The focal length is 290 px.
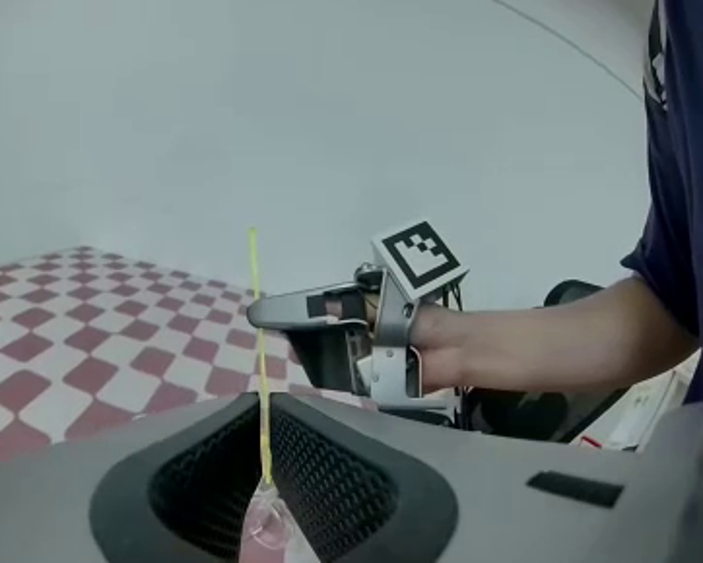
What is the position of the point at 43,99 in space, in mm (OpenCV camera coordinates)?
(-1185, -727, 605)

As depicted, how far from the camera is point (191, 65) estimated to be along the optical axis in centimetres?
74.1

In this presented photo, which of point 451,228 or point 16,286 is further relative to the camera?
point 451,228

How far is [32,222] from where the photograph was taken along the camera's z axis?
0.727 m

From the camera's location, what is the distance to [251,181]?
0.898 m

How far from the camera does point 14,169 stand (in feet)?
2.103

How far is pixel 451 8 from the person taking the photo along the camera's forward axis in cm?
88.9

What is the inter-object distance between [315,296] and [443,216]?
937 millimetres

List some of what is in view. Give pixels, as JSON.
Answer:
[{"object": "star stick", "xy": [255, 278]}, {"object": "cup", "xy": [270, 525]}]

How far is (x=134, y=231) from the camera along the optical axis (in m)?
0.849

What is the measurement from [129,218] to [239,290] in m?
0.499

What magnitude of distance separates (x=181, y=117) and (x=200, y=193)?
11.19 inches

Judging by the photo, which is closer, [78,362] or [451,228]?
[78,362]

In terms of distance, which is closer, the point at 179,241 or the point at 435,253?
the point at 435,253

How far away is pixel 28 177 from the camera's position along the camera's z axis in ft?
2.207

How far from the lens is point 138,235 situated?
33.72 inches

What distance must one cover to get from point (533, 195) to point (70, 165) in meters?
1.848

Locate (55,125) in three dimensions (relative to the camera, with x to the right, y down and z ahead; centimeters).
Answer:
(-111.7, -60.7, 65.4)
